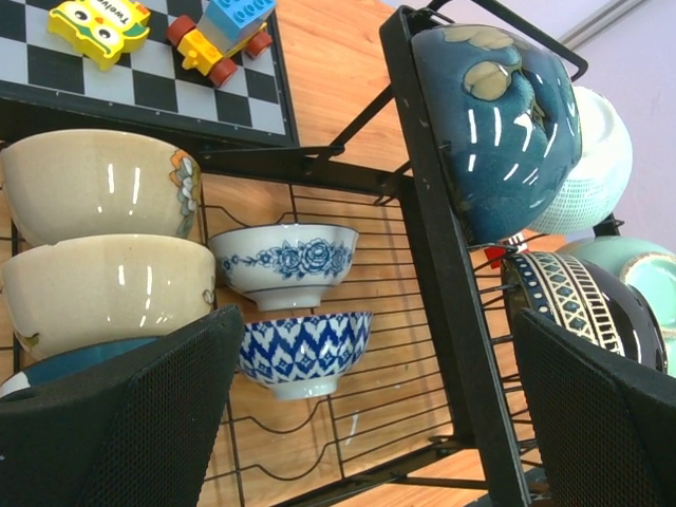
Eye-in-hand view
point (438, 170) depth value: 22.1 cm
farthest of point (648, 409) and point (525, 370): point (525, 370)
point (605, 395) observed depth: 8.2 cm
depth reading for point (642, 156): 75.7 cm
farther from lens, point (502, 56) or point (64, 21): point (64, 21)
d(point (605, 395), point (642, 156)): 85.5 cm
